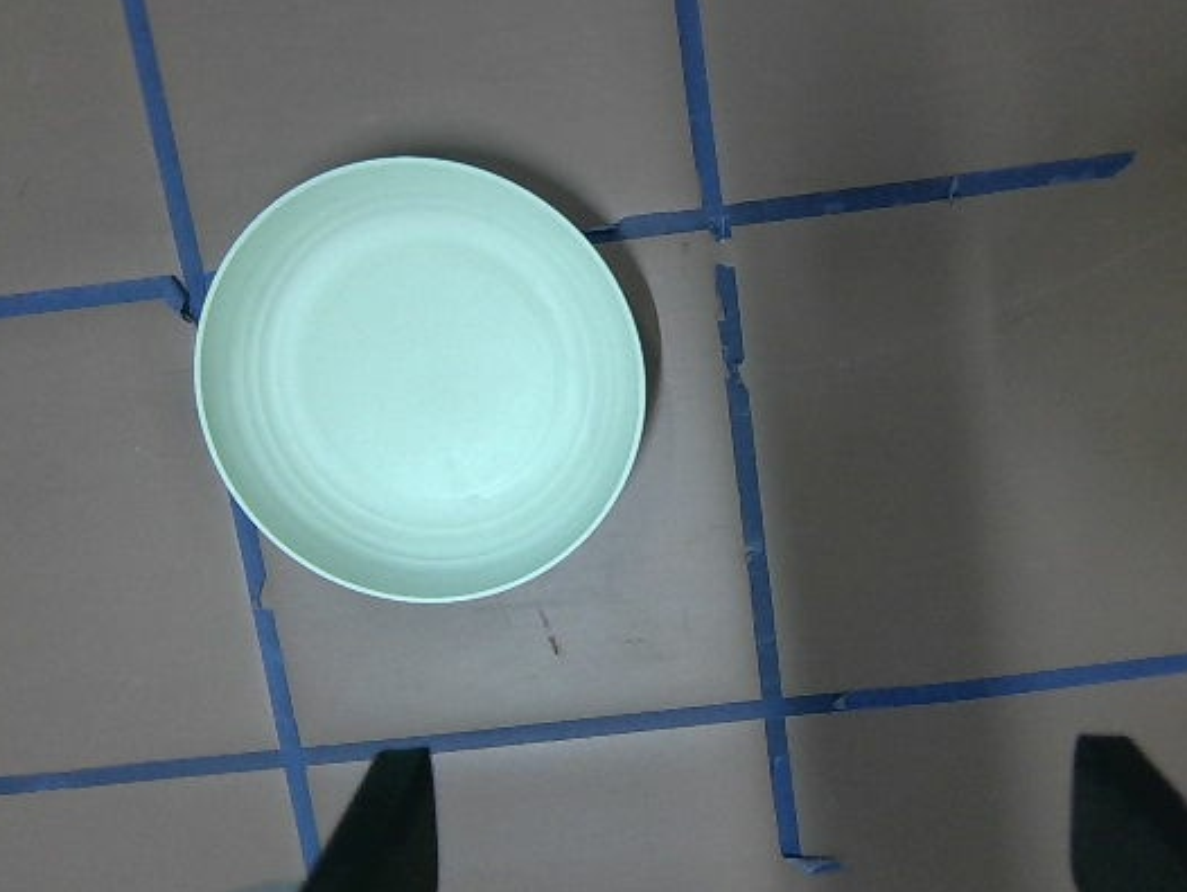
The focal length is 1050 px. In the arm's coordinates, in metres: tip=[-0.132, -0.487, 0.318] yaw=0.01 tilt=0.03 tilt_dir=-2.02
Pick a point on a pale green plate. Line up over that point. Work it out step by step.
Pale green plate: at (418, 409)
Where the gripper would land: (706, 419)
Offset right in the image ~ -0.133 m
Offset up in the image ~ 0.008 m
Image right, in the arm's axes = (cos(yaw), sin(yaw)) = (cos(0.01), sin(0.01)) = (1.000, 0.010)
Image up, in the arm's axes = (-sin(yaw), cos(yaw)) = (-0.010, 1.000)
Move = offset right * image right + offset up * image up = -0.133 * (1.000, 0.010) + 0.008 * (-0.010, 1.000) = (-0.133, 0.007) m
Target = tip + move = (-0.132, -0.487) + (-0.133, 0.007) = (-0.265, -0.480) m
Length of the move = sqrt((-0.133)**2 + 0.007**2) = 0.133 m
Already lined up (within 0.02 m)? 0.133 >= 0.02, so no
